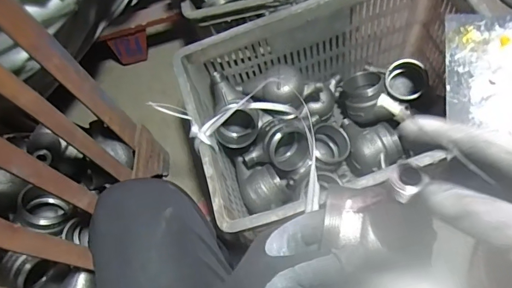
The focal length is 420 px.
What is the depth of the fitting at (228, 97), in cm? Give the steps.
Edge pixels: (221, 72), (225, 146)
Actual span ≈ 13.6 cm
Span in the image = √((225 − 221)² + (146 − 72)²) = 74 px
Depth = focal length × actual span ÷ span in the image = 420 × 13.6 ÷ 74 = 77.2 cm
